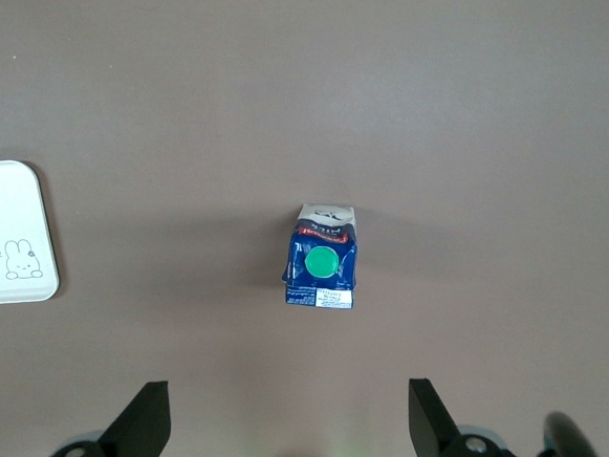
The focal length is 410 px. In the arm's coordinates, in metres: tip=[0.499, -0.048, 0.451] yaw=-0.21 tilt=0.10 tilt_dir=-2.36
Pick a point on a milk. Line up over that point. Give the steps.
Milk: at (321, 262)
Going straight down, the gripper lands at: (316, 247)
Error right in the image ~ 0.005 m
Error up in the image ~ -0.014 m
Image right, in the arm's axes = (cos(yaw), sin(yaw)) = (cos(-0.21), sin(-0.21)) = (0.978, -0.208)
Image up, in the arm's axes = (-sin(yaw), cos(yaw)) = (0.208, 0.978)
Move = error right * image right + error up * image up = 0.005 * (0.978, -0.208) + (-0.014) * (0.208, 0.978) = (0.002, -0.015) m
Target = tip + move = (0.499, -0.048) + (0.002, -0.015) = (0.501, -0.063) m
Length of the move = sqrt(0.002**2 + (-0.015)**2) = 0.015 m
Lined up before moving (within 0.02 m)? 0.015 < 0.02, so yes
